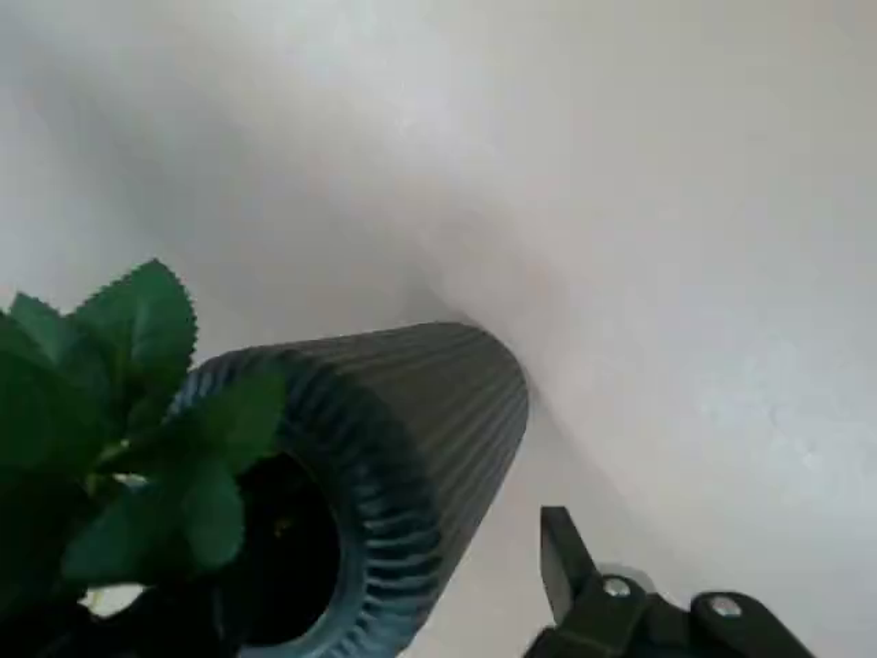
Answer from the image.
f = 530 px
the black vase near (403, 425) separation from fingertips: 2.7 cm.
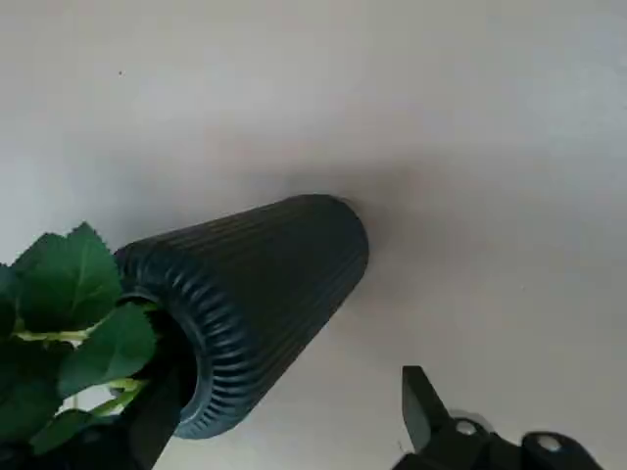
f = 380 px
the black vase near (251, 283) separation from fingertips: 4.0 cm.
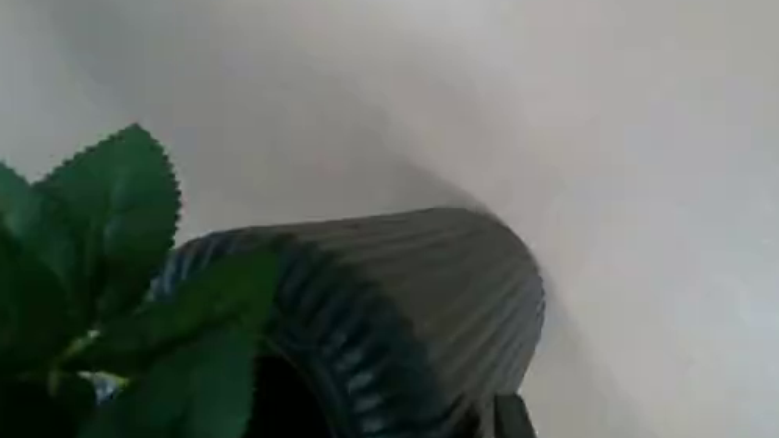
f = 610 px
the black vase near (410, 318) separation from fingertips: 3.0 cm.
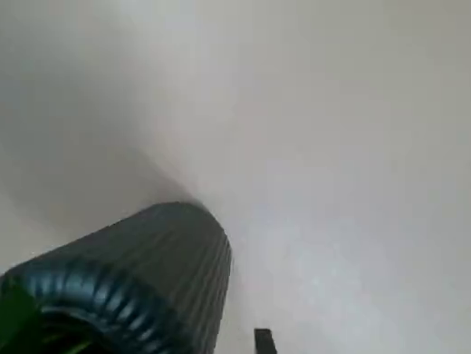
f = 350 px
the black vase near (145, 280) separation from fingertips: 4.0 cm.
